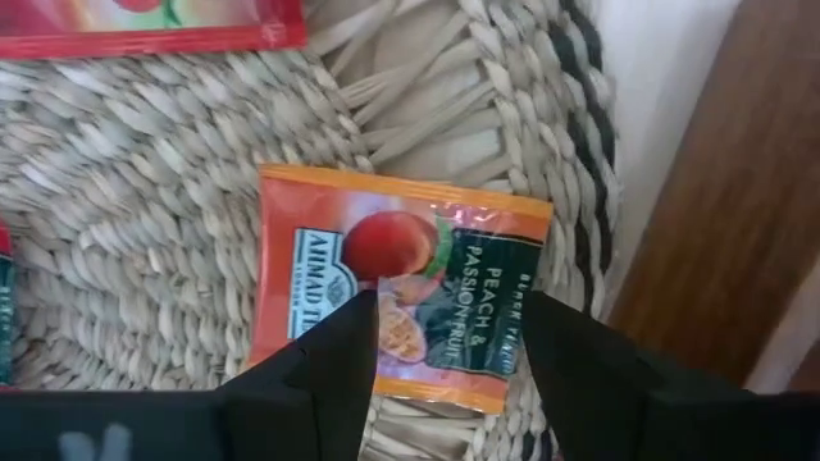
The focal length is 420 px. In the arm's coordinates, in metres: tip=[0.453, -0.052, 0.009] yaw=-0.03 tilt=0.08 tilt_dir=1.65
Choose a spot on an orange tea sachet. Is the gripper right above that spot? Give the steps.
Orange tea sachet: pixel (437, 243)
Where the gripper would land: (450, 293)
Gap right in the image ≈ -0.004 m
Gap up in the image ≈ 0.015 m
Image right, in the arm's axes = (cos(yaw), sin(yaw)) = (cos(-0.03), sin(-0.03)) = (1.000, -0.030)
Image up, in the arm's axes = (-sin(yaw), cos(yaw)) = (0.030, 1.000)
Move = gap right × image right + gap up × image up = -0.004 × (1.000, -0.030) + 0.015 × (0.030, 1.000) = (-0.004, 0.015) m
Target = tip + move = (0.453, -0.052) + (-0.004, 0.015) = (0.449, -0.037) m
Length of the move = √((-0.004)² + 0.015²) = 0.016 m
Lined up (within 0.02 m)? 0.016 < 0.02, so yes
